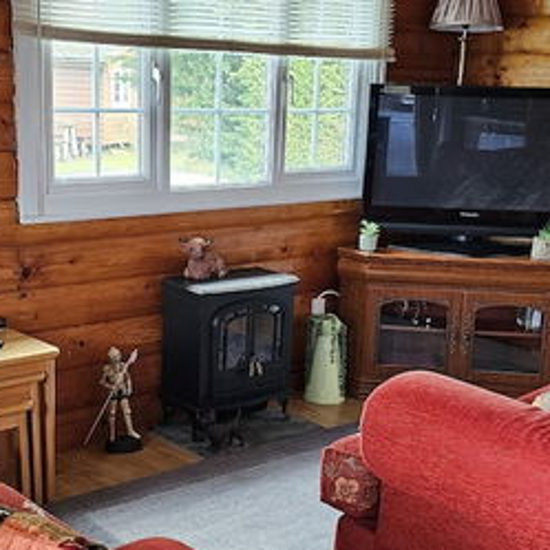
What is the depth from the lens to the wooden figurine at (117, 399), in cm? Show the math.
Opposite edges: (115, 347), (121, 451)
Actual size across the view ≈ 39.5 cm
Size in the image = √((121 - 115)² + (451 - 347)²) = 104 px
Focal length ≈ 1010 px
Distance = focal length · actual size / size in the image = 1010 · 39.5 / 104 = 383.6 cm
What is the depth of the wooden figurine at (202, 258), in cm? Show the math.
Opposite edges: (182, 270), (227, 270)
Actual size across the view ≈ 17.6 cm
Size in the image = 227 - 182 = 45 px
Distance = focal length · actual size / size in the image = 1010 · 17.6 / 45 = 395.0 cm
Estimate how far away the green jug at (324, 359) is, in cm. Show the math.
Opposite edges: (329, 312), (324, 405)
Actual size across the view ≈ 40.9 cm
Size in the image = √((329 - 324)² + (405 - 312)²) = 93 px
Distance = focal length · actual size / size in the image = 1010 · 40.9 / 93 = 444.2 cm
